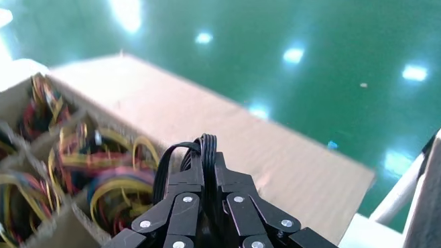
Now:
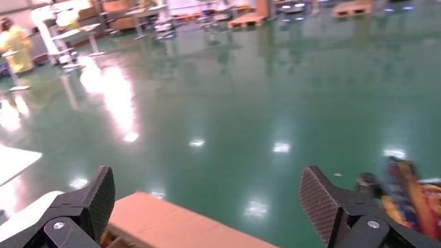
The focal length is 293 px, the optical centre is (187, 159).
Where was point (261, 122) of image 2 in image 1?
[286, 15]
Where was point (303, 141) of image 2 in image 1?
[332, 43]
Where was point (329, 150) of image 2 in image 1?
[360, 57]
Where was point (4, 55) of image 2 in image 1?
out of view
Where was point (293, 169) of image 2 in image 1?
[314, 74]
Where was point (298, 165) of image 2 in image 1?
[321, 70]
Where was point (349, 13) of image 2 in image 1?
out of view
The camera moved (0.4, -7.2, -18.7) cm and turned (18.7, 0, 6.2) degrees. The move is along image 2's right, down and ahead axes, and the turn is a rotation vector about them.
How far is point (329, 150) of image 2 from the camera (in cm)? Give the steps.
In image 1: (360, 57)
Lens distortion: small
With the camera's turn undone = (360, 57) rotated by (-18.7, 0, -6.2) degrees = (343, 140)
Disparity in x = 343 − 329 = 14 px
Pixels from centre = 343 − 187 = 156 px
Depth = (focal length × move right − pixels from centre × move ahead) / disparity = (293 × 0.4 − 156 × (-18.7)) / 14 = (117.2 − (-2917.2)) / 14 = 3034.4 / 14 = 216.7 cm
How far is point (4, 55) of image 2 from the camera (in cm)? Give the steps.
In image 1: out of view, so can't triangulate
Depth by eye ≈ 540.2 cm
